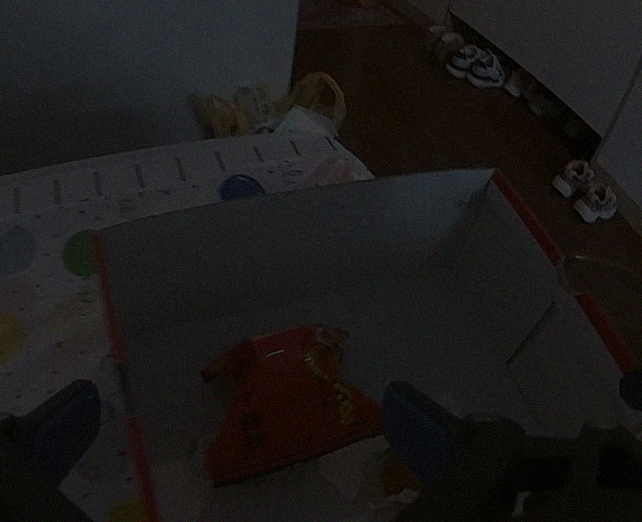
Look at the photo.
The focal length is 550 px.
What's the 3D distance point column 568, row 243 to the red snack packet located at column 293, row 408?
~159.0cm

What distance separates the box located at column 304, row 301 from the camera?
40.3cm, roughly.

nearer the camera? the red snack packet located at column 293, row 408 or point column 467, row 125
The closer one is the red snack packet located at column 293, row 408.

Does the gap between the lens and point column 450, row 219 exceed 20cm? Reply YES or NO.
YES

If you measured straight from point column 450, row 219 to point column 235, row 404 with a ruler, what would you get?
Around 21.4cm.

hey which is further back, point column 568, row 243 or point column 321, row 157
It's point column 568, row 243.

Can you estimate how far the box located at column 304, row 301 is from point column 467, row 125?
Straight line: 178.6cm.

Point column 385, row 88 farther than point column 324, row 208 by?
Around 174.1cm, I think.

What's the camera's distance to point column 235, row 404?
That's 28.8cm.

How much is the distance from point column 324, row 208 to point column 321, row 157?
About 18.4cm.

